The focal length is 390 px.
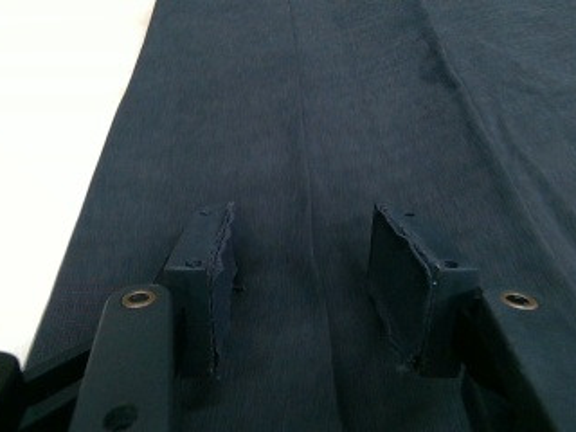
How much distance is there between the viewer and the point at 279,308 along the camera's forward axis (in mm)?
120

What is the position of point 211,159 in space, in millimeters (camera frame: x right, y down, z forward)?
(-33, -25, 168)

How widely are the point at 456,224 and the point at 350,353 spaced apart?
7.1 centimetres

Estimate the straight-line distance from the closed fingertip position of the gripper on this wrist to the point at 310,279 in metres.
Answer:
0.020

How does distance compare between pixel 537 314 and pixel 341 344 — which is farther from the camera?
pixel 341 344

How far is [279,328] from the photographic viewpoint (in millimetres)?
114

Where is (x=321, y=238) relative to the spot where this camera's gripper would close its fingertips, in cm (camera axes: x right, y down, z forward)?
(0.7, 0.2, 2.8)

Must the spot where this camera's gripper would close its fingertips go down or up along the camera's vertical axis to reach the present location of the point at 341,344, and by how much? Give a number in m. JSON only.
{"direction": "down", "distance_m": 0.030}

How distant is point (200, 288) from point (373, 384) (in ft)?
0.187

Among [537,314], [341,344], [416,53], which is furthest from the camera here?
[416,53]

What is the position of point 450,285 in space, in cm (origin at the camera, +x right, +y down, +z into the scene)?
(3.1, 1.3, 7.6)

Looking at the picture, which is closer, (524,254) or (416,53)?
(524,254)

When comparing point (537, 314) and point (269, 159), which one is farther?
point (269, 159)

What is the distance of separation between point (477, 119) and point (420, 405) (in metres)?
0.135

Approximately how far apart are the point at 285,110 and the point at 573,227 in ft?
0.402

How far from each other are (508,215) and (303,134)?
0.088 m

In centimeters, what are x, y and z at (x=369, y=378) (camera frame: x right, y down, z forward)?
(2.2, 4.3, 10.5)

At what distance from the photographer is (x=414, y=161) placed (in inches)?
6.84

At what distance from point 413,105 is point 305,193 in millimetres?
81

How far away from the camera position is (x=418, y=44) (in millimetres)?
216

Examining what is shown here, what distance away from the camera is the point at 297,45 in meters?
0.213

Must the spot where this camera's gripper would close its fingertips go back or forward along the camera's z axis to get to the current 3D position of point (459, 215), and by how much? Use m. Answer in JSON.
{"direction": "forward", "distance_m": 0.042}

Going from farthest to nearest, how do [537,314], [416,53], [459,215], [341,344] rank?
[416,53], [459,215], [341,344], [537,314]

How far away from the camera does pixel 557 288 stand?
0.124m

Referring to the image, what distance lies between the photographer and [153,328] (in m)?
0.062

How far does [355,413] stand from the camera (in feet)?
0.327

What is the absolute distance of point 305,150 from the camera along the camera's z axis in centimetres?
17.0
